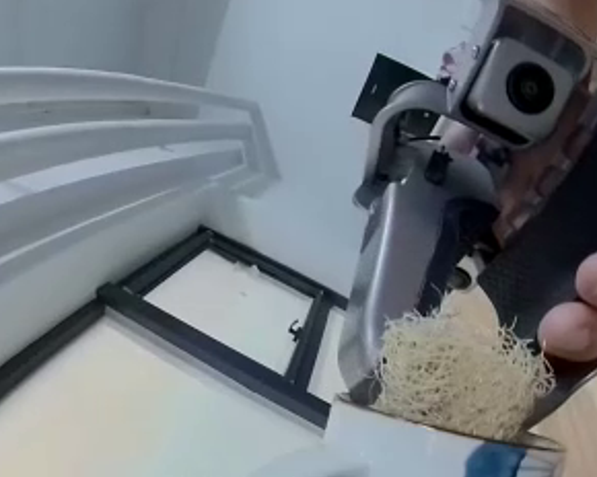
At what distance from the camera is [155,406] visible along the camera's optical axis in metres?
0.835

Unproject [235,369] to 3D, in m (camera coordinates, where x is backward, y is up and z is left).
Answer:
(-1.026, -0.460, 0.215)

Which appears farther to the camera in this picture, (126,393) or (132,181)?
(132,181)

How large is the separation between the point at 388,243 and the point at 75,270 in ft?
3.737

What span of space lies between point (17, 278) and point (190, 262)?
976 mm

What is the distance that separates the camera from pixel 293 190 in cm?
263.1

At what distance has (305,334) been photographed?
1.411m

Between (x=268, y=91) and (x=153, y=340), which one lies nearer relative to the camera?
(x=153, y=340)

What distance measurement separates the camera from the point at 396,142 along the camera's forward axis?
16.3cm

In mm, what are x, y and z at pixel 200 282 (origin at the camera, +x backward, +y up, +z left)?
(-1493, -207, 479)

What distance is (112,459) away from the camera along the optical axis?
61.2 centimetres

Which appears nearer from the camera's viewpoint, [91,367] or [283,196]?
[91,367]

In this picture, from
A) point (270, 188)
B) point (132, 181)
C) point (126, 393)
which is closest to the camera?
point (126, 393)

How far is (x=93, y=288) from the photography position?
3.466 ft

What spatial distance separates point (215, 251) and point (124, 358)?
936mm

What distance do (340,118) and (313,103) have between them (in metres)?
0.232

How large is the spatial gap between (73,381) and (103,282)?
45.1 centimetres

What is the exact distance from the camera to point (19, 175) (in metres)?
0.777

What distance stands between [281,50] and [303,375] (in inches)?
96.42

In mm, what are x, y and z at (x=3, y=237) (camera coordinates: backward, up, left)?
(-770, 73, 948)

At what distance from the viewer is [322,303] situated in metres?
1.678

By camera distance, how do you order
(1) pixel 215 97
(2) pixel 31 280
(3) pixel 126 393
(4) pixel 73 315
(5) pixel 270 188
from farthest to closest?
(5) pixel 270 188 → (1) pixel 215 97 → (4) pixel 73 315 → (3) pixel 126 393 → (2) pixel 31 280

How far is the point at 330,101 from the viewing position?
2499 millimetres
